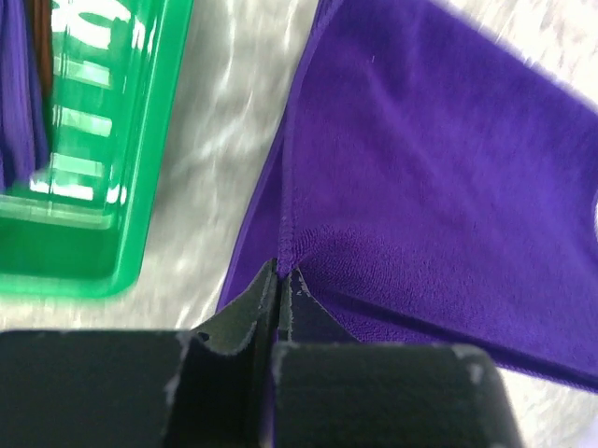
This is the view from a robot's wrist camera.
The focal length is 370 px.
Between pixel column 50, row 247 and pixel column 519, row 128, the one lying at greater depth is pixel column 519, row 128.
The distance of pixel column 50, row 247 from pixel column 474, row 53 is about 0.28 meters.
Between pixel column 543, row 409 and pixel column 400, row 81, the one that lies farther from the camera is pixel column 543, row 409.
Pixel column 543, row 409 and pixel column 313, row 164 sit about 0.59 meters from each other.
